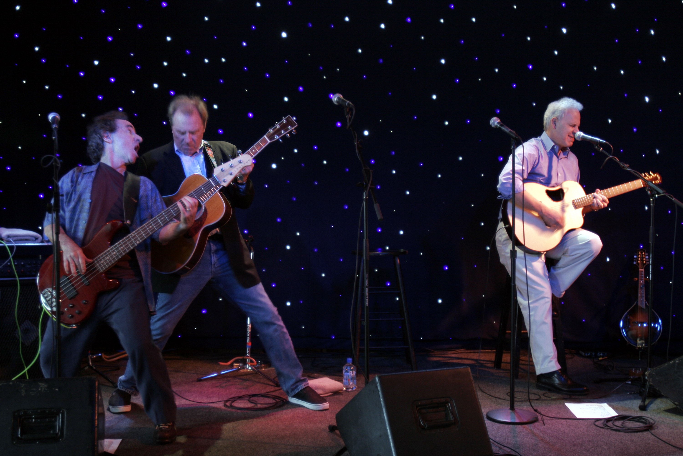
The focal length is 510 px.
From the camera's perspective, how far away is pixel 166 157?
10.1 feet

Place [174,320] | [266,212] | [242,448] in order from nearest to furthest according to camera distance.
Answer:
[242,448]
[174,320]
[266,212]

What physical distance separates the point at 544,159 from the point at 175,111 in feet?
8.49

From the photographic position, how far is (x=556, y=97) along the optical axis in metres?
4.64

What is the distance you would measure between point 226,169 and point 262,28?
7.28ft

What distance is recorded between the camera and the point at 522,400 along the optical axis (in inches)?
126

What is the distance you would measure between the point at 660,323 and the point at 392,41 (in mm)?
3295

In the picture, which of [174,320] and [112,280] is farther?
[174,320]

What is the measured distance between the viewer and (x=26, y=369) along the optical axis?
3.26 meters

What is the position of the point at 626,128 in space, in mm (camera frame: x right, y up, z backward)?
(2615, 906, -4672)

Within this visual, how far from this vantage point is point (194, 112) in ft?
9.96

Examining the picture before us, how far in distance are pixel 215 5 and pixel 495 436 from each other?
418 centimetres

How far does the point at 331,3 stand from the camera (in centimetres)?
462

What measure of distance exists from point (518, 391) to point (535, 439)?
95cm

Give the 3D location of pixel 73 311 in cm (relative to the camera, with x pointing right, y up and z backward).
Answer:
(-124, -39, -236)

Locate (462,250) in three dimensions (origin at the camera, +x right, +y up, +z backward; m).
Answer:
(1.10, -0.20, -4.63)

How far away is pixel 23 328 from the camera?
329cm

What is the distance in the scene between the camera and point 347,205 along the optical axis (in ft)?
15.1

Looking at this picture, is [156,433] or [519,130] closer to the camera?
[156,433]

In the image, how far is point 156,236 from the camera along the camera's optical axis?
2.74 meters

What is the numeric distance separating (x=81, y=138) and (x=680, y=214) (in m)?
5.50

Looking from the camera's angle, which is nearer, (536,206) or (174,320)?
(174,320)

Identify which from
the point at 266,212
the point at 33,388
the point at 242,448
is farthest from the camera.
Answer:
the point at 266,212
